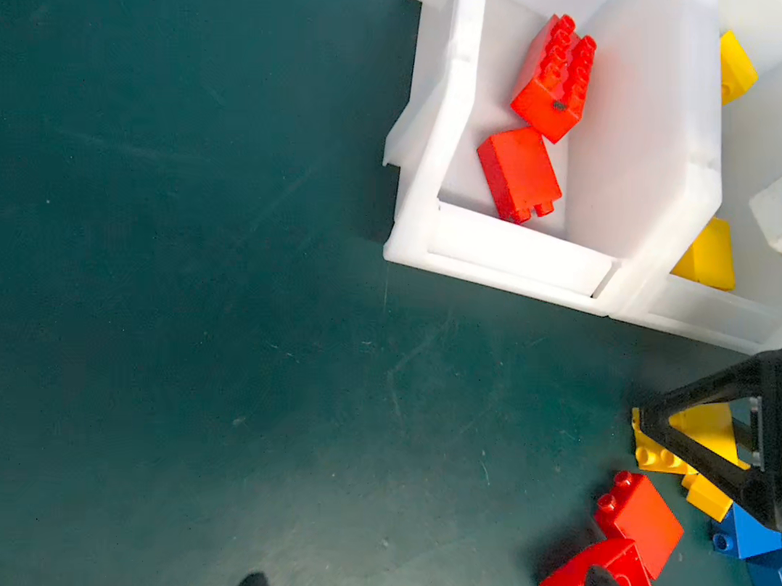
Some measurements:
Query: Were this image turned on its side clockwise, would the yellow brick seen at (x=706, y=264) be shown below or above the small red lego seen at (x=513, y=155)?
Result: below
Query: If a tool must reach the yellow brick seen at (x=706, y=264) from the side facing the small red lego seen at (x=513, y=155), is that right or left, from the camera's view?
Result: left
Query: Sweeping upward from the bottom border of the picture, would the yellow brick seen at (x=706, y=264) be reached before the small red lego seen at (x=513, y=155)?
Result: yes
